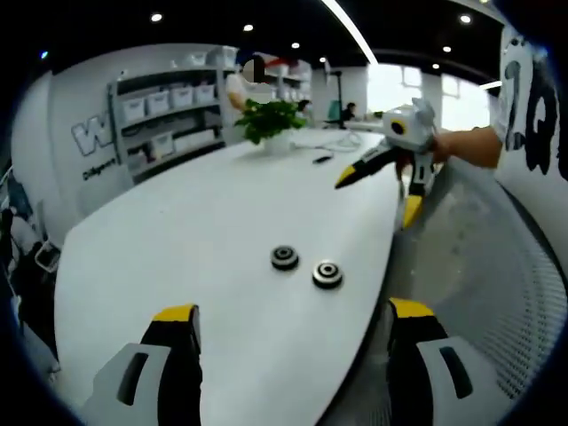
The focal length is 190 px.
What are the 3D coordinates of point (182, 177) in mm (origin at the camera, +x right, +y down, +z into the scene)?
(-512, -196, 785)

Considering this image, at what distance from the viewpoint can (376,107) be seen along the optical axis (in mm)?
3837

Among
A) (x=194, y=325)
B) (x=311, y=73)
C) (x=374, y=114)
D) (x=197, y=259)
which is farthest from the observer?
(x=311, y=73)

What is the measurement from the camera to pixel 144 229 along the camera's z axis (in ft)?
1.350

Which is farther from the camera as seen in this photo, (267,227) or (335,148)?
(335,148)

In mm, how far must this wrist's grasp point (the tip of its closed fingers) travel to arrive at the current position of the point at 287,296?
135

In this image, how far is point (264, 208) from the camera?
454mm

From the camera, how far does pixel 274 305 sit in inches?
9.05

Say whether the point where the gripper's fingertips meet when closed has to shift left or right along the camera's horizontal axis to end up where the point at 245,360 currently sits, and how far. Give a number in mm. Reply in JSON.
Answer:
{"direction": "left", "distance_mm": 53}

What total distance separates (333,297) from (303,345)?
0.078 m

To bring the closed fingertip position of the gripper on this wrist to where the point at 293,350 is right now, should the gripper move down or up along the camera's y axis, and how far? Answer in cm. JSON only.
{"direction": "down", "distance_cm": 9.1}

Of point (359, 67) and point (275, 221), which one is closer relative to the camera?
point (275, 221)

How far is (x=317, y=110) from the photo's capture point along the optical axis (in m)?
4.330

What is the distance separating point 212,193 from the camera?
57.0cm

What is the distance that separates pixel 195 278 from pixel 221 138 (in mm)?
2625

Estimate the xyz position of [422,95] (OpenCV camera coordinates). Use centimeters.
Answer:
(331.6, -304.8, 304.5)

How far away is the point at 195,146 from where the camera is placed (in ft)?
7.080

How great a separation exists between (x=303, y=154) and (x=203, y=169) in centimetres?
49.8

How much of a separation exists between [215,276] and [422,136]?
1.274ft

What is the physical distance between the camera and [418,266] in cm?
23.3

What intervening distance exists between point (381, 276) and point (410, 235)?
12.0cm

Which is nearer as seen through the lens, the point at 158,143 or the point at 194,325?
the point at 194,325

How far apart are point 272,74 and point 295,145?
272.8cm

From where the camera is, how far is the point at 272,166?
75.1cm

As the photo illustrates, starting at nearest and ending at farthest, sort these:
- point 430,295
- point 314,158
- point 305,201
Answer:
point 430,295
point 305,201
point 314,158

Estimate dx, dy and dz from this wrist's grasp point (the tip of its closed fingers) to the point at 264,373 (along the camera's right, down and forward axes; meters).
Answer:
(-0.030, 0.109, 0.036)

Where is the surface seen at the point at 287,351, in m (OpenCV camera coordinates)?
(-0.002, 0.150, 0.175)
